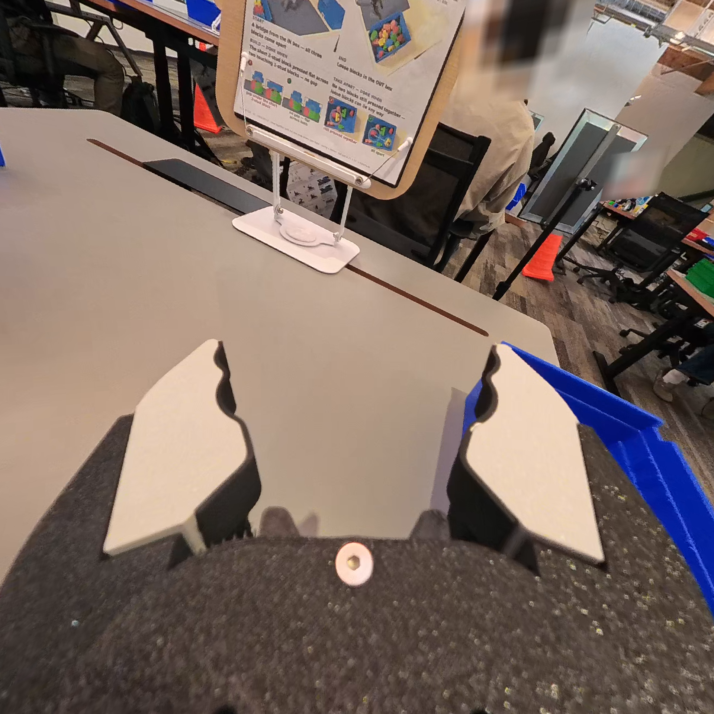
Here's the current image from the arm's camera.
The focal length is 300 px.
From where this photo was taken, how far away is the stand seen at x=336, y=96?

It's about 17.3 inches away.

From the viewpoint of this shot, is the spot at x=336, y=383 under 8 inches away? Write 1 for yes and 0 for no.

0

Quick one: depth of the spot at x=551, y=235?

116.9 inches from the camera.

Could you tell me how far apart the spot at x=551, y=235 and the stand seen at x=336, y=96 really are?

It comes to 130.1 inches.

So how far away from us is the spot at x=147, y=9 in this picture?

Estimated at 60.8 inches.

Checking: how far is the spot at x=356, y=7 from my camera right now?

Maybe 15.3 inches.

